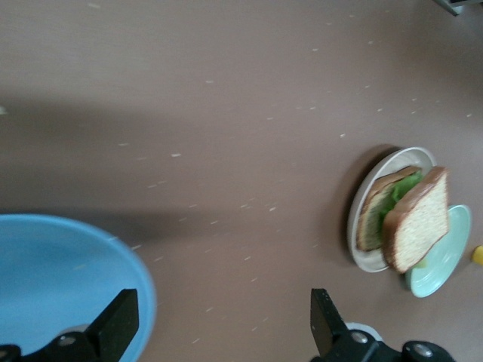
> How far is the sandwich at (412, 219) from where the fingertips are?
~12.0 inches.
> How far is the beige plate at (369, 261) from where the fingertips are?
~14.3 inches.
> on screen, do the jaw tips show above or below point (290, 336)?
Above.
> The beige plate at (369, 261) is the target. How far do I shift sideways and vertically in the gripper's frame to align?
Right 8.1 inches, down 3.3 inches.
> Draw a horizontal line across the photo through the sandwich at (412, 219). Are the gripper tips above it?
No.
